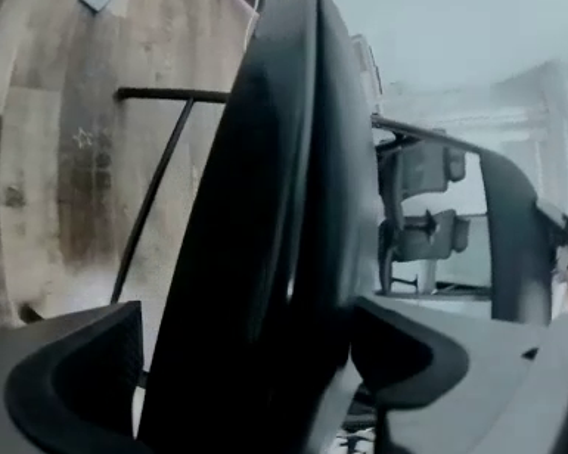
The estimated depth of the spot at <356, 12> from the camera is 794 mm.
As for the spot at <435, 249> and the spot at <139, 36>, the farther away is the spot at <435, 249>.
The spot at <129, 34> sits 308 mm from the camera.
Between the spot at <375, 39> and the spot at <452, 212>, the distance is 1537 mm.
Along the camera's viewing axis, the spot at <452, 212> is 1762 mm out.
